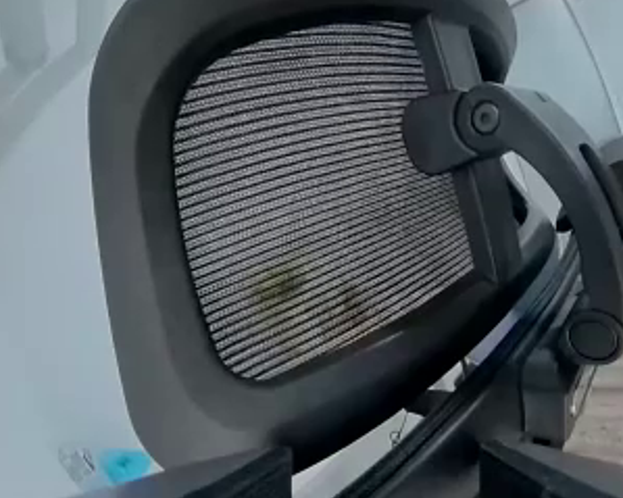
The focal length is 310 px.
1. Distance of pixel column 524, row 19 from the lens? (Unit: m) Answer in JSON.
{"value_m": 1.92}
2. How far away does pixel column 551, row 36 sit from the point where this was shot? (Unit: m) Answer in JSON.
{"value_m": 1.79}
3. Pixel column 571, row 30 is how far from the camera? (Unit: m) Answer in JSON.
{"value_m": 1.61}
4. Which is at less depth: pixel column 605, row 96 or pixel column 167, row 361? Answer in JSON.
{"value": "pixel column 167, row 361"}
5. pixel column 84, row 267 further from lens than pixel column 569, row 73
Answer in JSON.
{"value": false}
